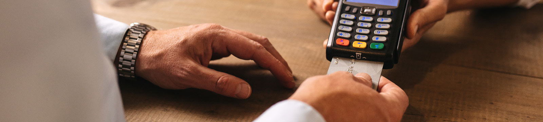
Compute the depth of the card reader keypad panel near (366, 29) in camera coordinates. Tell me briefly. Estimated at 58.2 cm.
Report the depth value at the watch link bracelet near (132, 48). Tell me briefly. I'd say 60.8 cm.
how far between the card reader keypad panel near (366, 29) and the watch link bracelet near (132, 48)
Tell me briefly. approx 27.5 cm
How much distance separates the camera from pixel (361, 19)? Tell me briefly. 59.9 cm, roughly.
